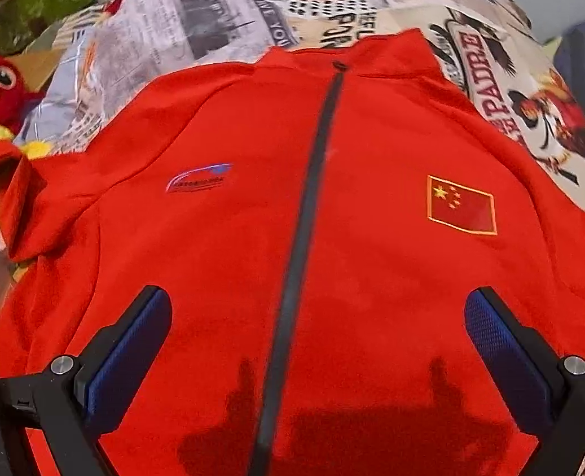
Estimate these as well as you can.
For this image, is the camera closer to the printed newspaper-style cover at x=236, y=7 or not, when compared with the red zip-up jacket at x=326, y=215?
Answer:
no
Does the spot at pixel x=506, y=383 or the spot at pixel x=386, y=388 sit farther from the camera?
Answer:
the spot at pixel x=386, y=388
Length of the straight line joining the spot at pixel x=45, y=8 and the red zip-up jacket at x=326, y=215?
Answer:
151.0 cm
What is the distance between the camera and the spot at pixel x=258, y=388?
Answer:
18.2 cm
How much further from the lens than the spot at pixel x=464, y=215 is the spot at pixel x=45, y=8?
Answer:
67.0 cm
